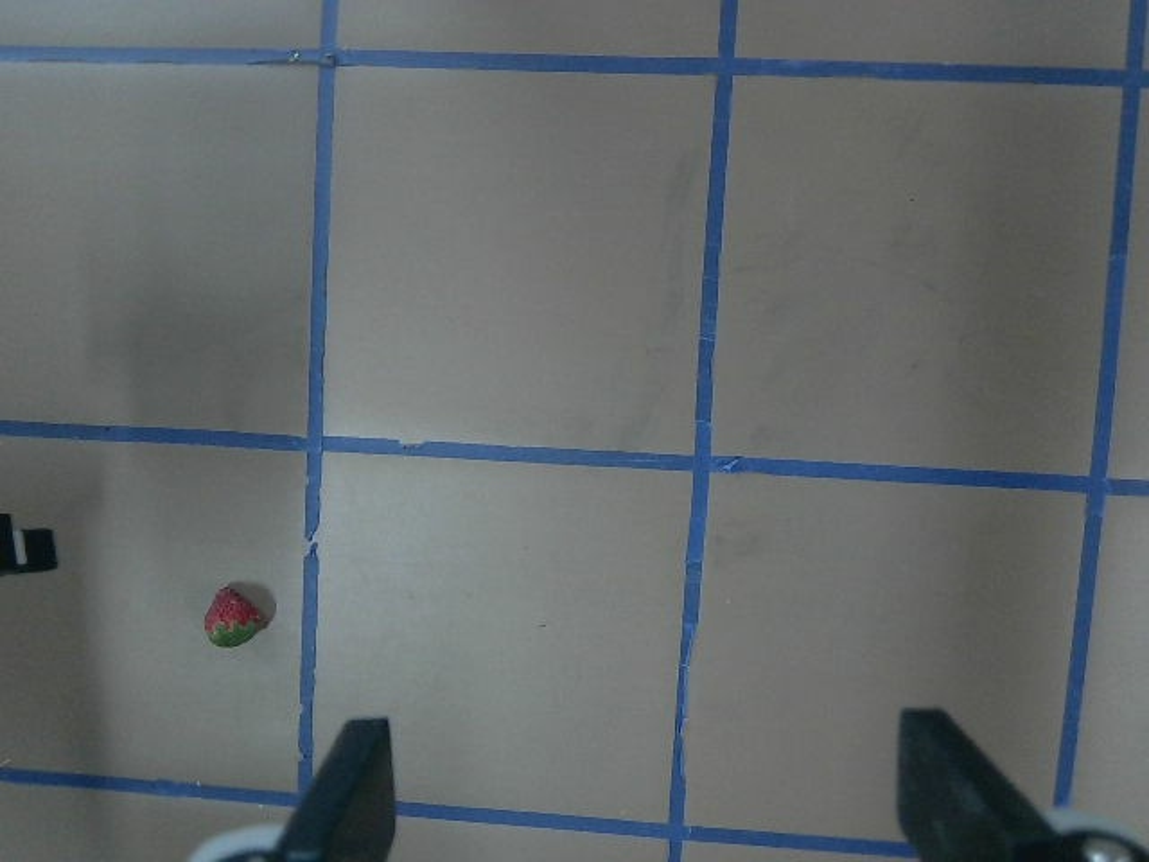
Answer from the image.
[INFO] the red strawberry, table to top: 0.027 meters
